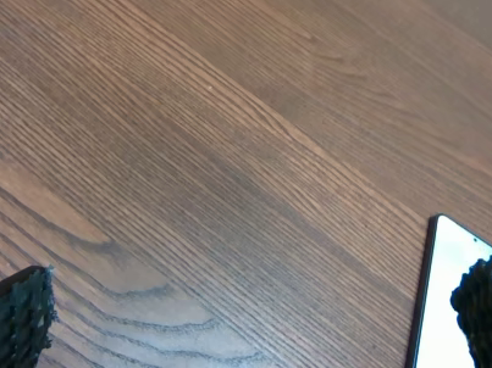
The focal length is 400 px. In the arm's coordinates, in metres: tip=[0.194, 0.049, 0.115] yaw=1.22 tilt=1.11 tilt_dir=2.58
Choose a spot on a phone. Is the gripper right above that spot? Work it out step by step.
Phone: at (437, 349)
Going straight down, the gripper lands at: (136, 358)
Gap right in the image ≈ 0.025 m
Gap up in the image ≈ -0.016 m (measured in the arm's xy plane; from this camera angle, the point appears above the landing spot)
Image right, in the arm's axes = (cos(yaw), sin(yaw)) = (cos(1.22), sin(1.22)) = (0.344, 0.939)
Image up, in the arm's axes = (-sin(yaw), cos(yaw)) = (-0.939, 0.344)
Move = gap right * image right + gap up * image up = 0.025 * (0.344, 0.939) + (-0.016) * (-0.939, 0.344) = (0.024, 0.018) m
New position = tip + move = (0.194, 0.049) + (0.024, 0.018) = (0.218, 0.067) m
Length of the move = sqrt(0.024^2 + 0.018^2) = 0.030 m
Lined up (within 0.02 m)? 0.030 >= 0.02, so no
